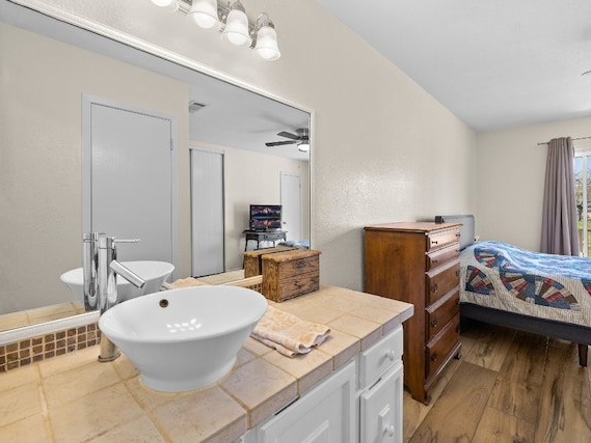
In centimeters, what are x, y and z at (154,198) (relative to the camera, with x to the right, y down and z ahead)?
(-53, -9, 108)

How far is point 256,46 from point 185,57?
0.32m

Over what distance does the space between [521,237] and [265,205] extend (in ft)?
14.5

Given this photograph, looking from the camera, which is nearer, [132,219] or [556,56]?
[132,219]

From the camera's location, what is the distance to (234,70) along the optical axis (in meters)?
1.29

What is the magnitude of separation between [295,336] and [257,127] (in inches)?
40.4

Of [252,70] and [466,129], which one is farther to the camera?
[466,129]

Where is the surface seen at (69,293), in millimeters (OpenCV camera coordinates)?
(-716, 226, 901)

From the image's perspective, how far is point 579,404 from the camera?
1.94 m

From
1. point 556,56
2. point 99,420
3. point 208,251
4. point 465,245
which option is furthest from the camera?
point 465,245

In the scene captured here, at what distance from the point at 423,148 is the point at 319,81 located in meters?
1.68

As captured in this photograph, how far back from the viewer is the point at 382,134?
7.61ft

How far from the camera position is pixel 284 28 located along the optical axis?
1.51 metres

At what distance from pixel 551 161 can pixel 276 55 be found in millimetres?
4399

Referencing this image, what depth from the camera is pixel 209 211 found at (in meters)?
1.28

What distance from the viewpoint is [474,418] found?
1.81 metres

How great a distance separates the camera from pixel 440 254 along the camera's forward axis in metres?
2.01

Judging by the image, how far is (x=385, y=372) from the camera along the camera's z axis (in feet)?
3.87

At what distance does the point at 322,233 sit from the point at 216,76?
1.01 m

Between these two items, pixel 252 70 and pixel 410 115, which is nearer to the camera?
pixel 252 70

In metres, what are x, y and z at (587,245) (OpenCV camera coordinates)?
(3.88, 0.32, 3.97)

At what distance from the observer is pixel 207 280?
1.26 m

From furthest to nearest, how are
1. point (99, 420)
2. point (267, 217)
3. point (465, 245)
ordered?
point (465, 245) → point (267, 217) → point (99, 420)
